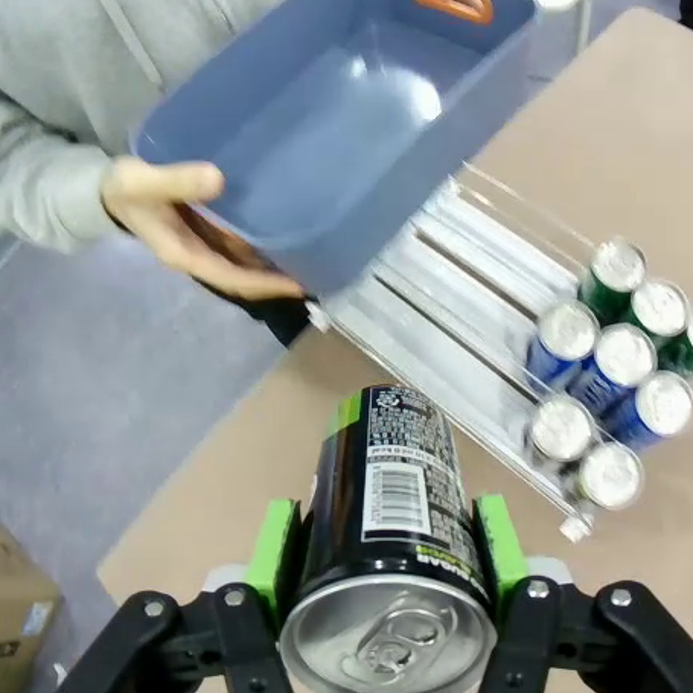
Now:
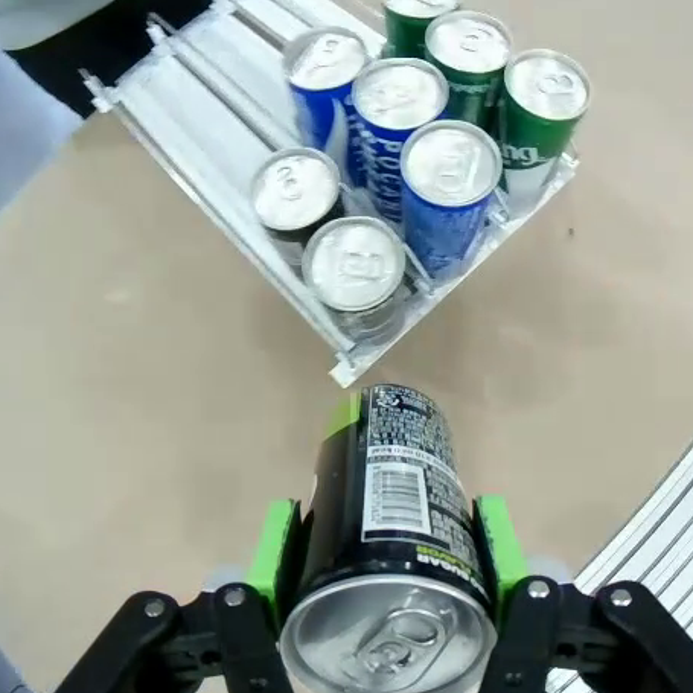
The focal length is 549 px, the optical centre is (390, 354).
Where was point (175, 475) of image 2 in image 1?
hidden
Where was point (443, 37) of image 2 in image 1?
[641, 299]
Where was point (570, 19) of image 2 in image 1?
[681, 215]
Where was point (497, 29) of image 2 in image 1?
[677, 293]
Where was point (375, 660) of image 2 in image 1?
moved
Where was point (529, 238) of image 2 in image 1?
hidden
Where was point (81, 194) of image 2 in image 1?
[321, 403]
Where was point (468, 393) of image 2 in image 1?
[653, 530]
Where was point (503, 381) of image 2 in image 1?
[675, 517]
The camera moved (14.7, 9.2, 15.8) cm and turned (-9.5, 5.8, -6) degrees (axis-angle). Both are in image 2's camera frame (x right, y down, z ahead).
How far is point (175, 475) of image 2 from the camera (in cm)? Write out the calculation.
In image 1: hidden, so can't triangulate
Depth by eye ~ 39.4 cm
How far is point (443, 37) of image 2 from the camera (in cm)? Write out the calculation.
In image 1: (641, 299)
Lens distortion: too large to triangulate
Depth by eye ~ 28.9 cm
